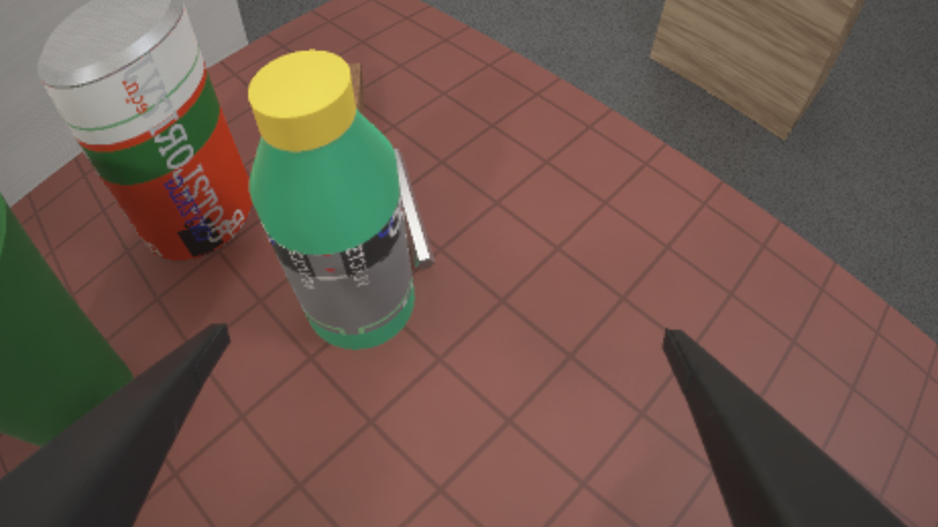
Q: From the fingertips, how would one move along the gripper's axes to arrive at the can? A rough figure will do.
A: 12cm to the left; 4cm up; 8cm forward.
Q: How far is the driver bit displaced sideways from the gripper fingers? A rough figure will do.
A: 2cm to the left.
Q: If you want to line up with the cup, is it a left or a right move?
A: Left.
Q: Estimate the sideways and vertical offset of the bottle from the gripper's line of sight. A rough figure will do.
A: 4cm to the left; 2cm up.
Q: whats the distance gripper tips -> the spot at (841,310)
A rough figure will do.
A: Roughly 23cm.
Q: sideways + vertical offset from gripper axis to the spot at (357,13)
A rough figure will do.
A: 8cm to the left; 7cm up.
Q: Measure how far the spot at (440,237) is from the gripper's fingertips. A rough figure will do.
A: Roughly 14cm.
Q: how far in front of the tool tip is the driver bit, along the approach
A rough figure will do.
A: Roughly 14cm.
